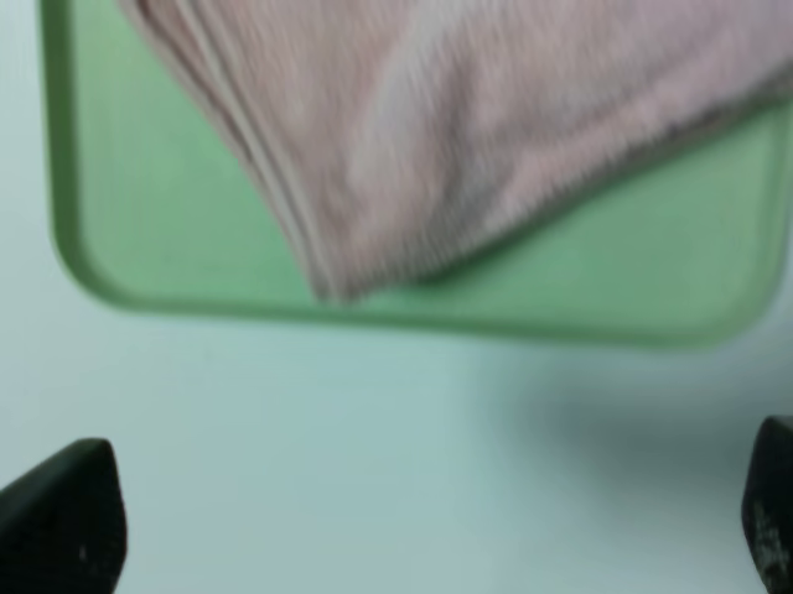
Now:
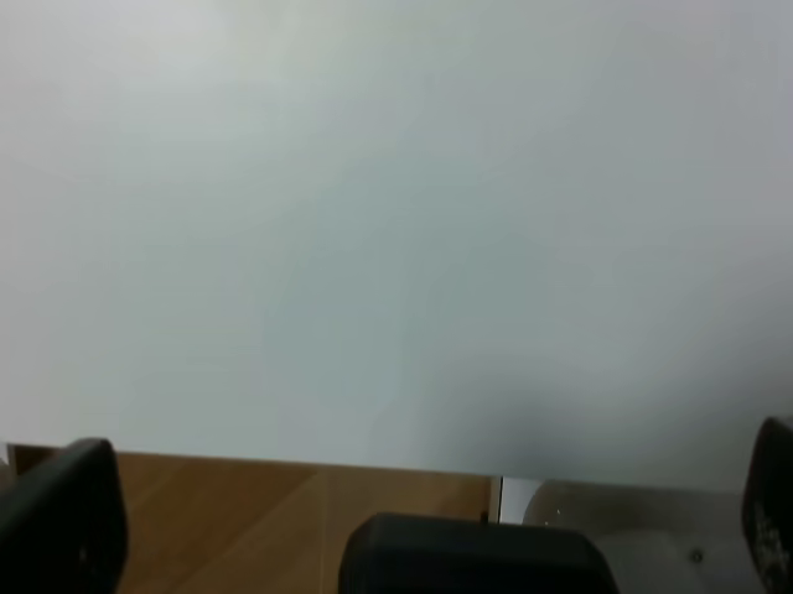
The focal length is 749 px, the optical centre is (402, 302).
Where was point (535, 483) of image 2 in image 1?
out of view
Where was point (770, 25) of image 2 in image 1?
out of view
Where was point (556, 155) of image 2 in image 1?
[638, 505]
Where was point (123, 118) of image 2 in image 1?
[218, 466]
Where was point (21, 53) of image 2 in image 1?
[123, 410]
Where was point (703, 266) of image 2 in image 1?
out of view
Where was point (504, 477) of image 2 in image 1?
out of view
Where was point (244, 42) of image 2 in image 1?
[327, 401]
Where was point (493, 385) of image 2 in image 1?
out of view
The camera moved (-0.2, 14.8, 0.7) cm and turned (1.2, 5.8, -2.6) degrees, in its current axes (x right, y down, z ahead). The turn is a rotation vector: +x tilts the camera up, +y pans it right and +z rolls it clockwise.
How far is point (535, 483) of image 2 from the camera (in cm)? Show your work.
Match in image 1: out of view, so can't triangulate
Estimated depth ~ 33.1 cm
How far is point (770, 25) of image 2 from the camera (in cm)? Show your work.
Match in image 1: out of view, so can't triangulate
Estimated depth ~ 28.2 cm
